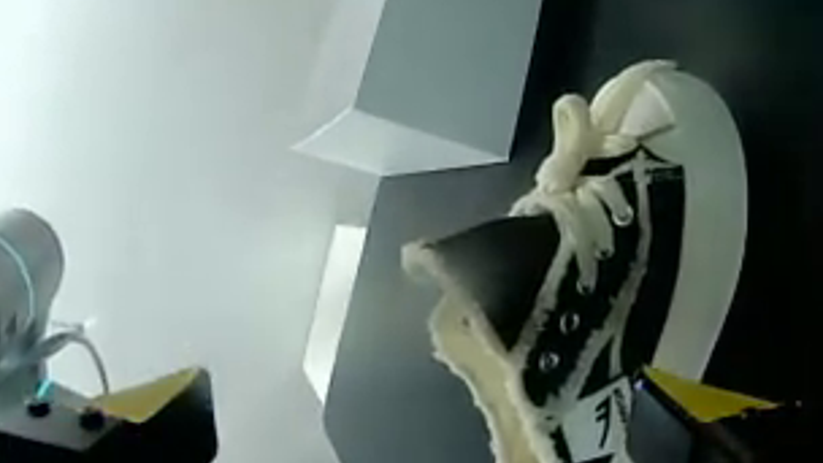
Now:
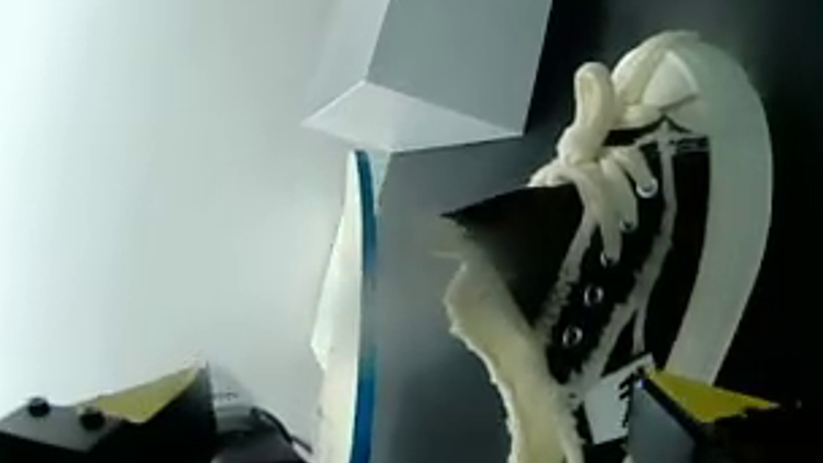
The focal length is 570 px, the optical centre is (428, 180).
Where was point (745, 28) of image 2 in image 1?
[724, 56]
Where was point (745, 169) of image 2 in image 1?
[720, 195]
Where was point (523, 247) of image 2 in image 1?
[501, 277]
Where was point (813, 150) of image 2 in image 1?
[788, 175]
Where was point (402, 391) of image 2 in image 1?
[390, 411]
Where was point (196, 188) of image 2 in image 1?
[187, 208]
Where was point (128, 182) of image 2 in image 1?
[120, 202]
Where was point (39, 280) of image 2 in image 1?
hidden
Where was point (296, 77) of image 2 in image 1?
[287, 98]
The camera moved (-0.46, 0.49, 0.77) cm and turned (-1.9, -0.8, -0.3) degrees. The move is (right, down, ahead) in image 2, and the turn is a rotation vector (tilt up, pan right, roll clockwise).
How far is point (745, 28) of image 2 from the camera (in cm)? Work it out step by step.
In image 1: (724, 56)
Lens distortion: too large to triangulate
Estimated depth ≈ 26.3 cm
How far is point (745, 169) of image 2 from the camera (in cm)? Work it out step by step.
In image 1: (720, 195)
Lens distortion: too large to triangulate
Estimated depth ≈ 21.9 cm
